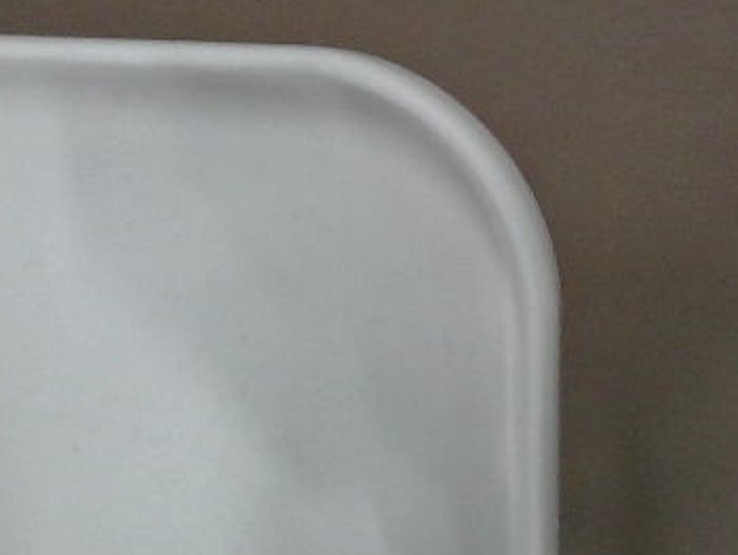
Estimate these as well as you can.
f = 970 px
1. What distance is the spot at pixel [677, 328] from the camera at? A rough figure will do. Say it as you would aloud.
eighteen centimetres
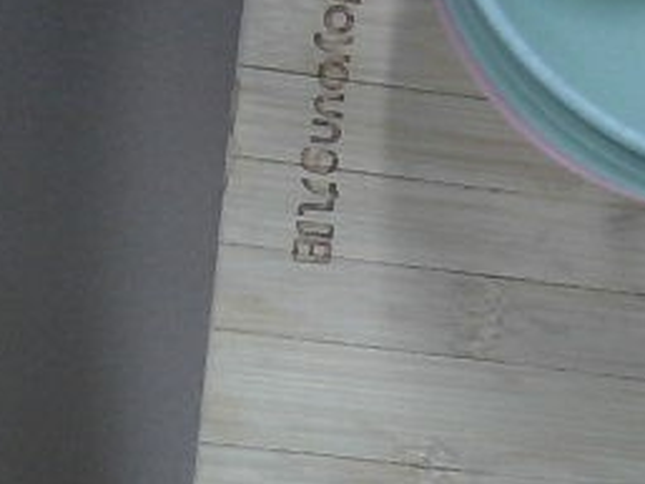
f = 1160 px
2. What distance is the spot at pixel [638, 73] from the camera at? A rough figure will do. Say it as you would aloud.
twenty-three centimetres
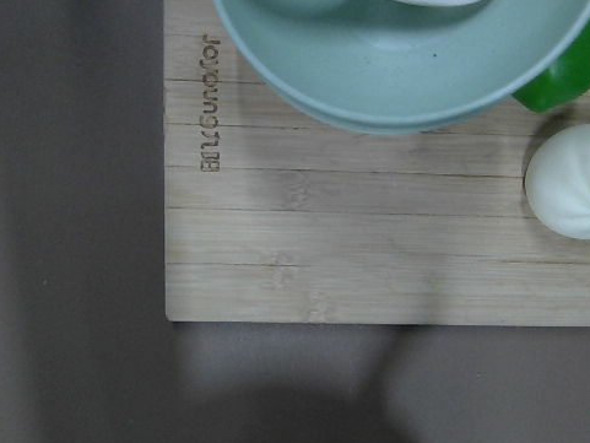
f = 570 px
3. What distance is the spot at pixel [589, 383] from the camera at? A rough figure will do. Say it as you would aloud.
thirty-four centimetres
